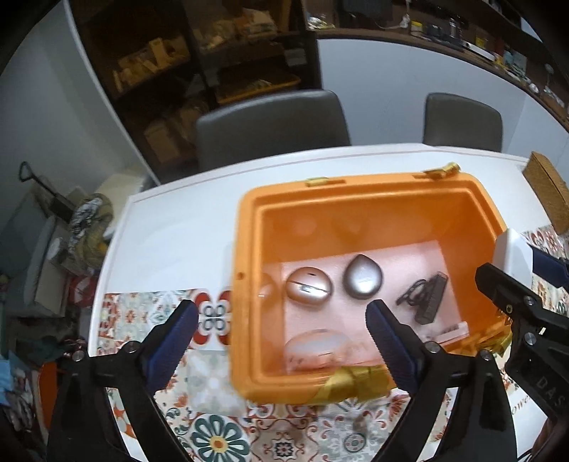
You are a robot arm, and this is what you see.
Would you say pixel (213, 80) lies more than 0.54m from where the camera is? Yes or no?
Yes

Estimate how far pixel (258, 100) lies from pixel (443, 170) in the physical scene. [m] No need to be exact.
0.44m

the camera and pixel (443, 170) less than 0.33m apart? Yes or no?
Yes

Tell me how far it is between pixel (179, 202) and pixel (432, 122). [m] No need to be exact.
0.66m

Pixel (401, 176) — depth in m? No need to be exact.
0.20m

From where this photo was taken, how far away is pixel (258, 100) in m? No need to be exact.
0.44m

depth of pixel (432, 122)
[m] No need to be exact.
0.40m

